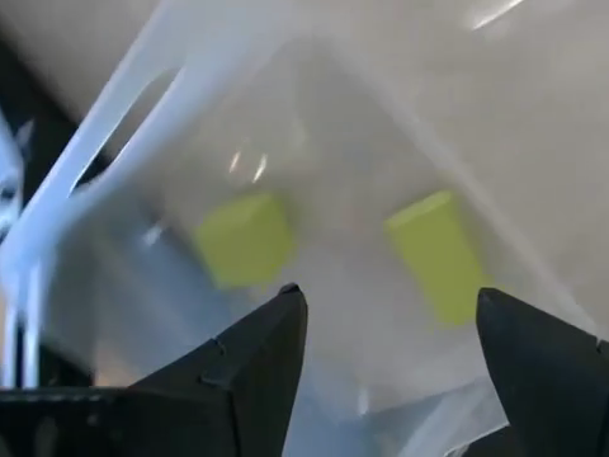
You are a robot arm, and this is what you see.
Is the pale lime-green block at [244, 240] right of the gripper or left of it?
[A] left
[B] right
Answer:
[A]
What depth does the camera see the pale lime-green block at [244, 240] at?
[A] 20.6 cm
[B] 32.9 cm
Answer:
[A]
